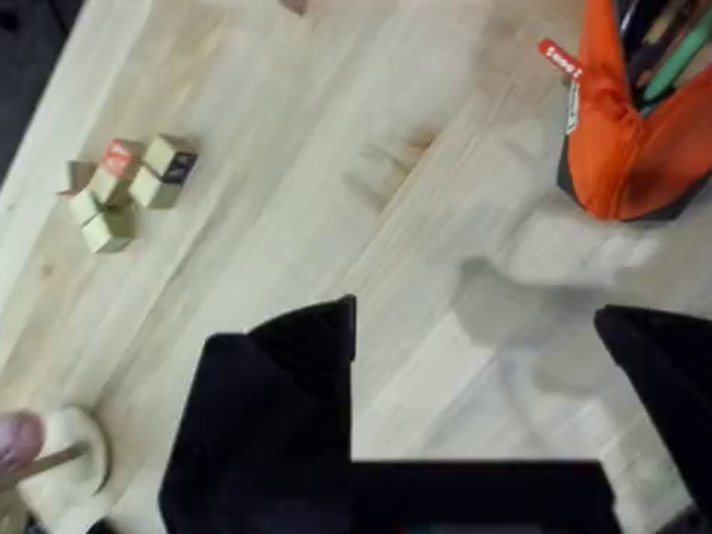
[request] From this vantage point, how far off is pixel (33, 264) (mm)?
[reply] 628
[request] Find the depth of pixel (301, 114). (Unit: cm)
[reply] 46.0
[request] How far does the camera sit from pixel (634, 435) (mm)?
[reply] 357
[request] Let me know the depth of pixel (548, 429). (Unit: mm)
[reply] 381
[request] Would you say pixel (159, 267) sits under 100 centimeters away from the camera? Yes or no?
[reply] yes
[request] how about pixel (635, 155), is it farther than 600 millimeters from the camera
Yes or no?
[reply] no
